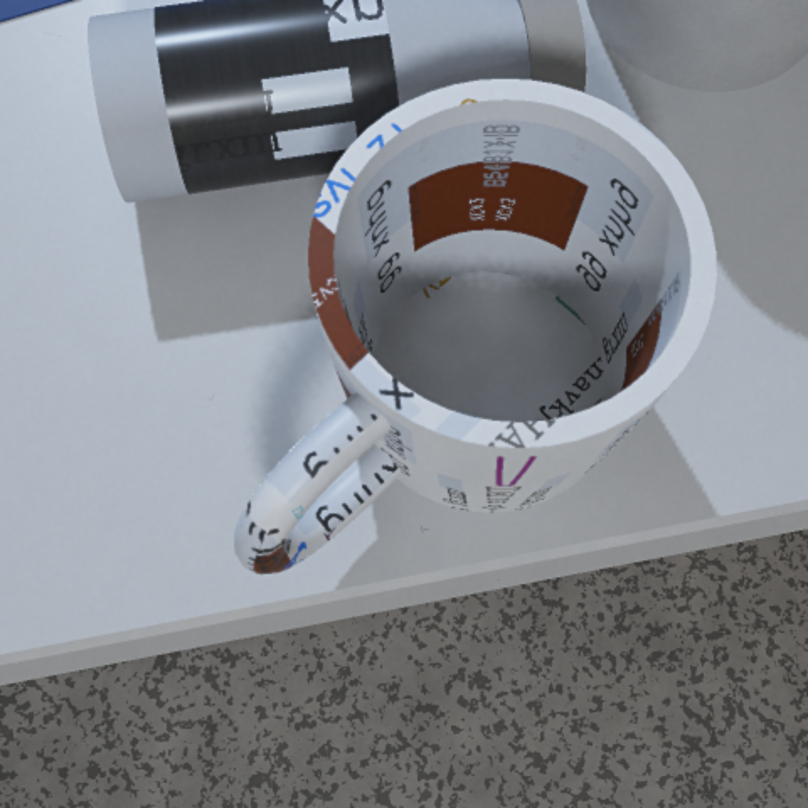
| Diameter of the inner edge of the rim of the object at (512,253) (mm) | 67 millimeters |
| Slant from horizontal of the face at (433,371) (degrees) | 0 deg |
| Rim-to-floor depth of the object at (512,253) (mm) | 66 millimeters |
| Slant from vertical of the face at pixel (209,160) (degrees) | 16 deg |
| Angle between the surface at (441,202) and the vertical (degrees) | 5 deg |
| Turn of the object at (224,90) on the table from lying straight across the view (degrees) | 10 deg |
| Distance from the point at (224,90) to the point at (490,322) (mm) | 82 millimeters |
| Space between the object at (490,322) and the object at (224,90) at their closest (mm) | 18 millimeters |
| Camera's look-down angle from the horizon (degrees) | 70 deg |
